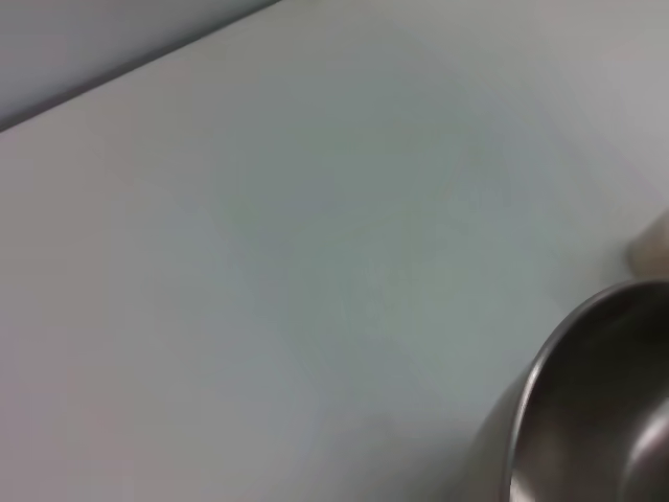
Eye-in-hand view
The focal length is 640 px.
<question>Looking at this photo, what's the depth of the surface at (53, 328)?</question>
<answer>The depth is 26.8 cm.</answer>
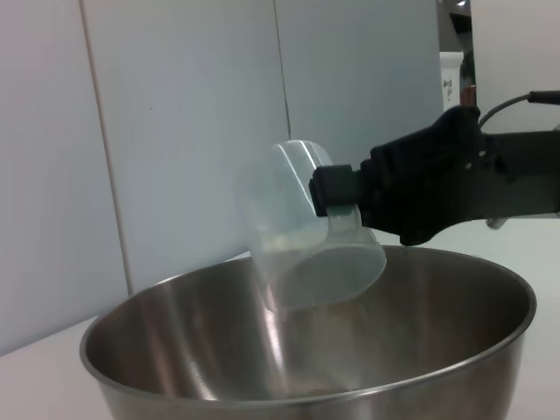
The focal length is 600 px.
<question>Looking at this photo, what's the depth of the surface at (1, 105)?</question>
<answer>The depth is 56.5 cm.</answer>
